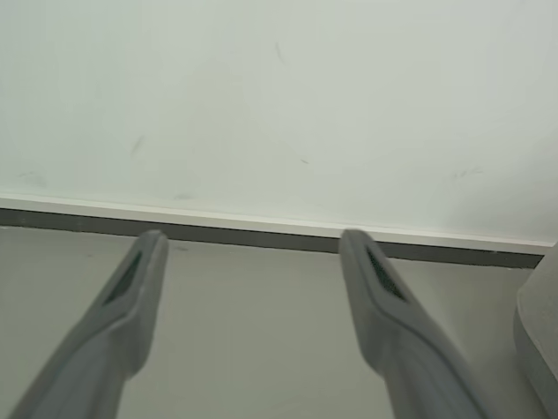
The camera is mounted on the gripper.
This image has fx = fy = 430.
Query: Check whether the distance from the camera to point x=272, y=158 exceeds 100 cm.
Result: no
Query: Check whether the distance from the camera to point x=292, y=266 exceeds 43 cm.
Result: yes
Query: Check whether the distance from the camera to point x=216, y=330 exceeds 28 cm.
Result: yes
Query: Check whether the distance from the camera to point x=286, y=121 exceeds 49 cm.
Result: yes
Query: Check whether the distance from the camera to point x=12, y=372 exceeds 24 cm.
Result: yes
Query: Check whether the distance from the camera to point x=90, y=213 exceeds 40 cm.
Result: yes
